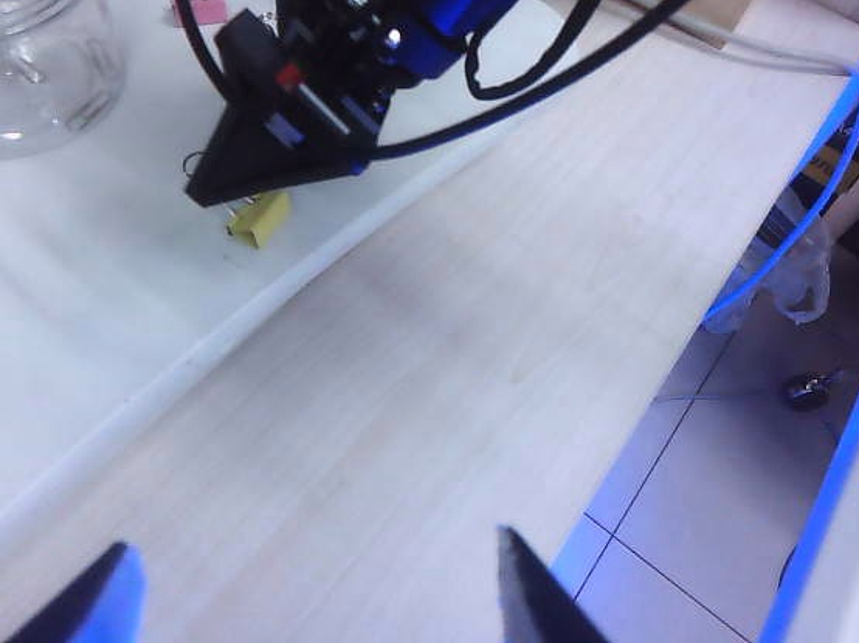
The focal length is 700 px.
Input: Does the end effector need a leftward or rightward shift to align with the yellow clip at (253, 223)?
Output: Left
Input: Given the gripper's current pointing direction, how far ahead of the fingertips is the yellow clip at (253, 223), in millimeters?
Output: About 202 millimeters
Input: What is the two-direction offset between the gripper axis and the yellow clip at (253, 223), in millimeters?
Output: Left by 48 millimeters, down by 45 millimeters
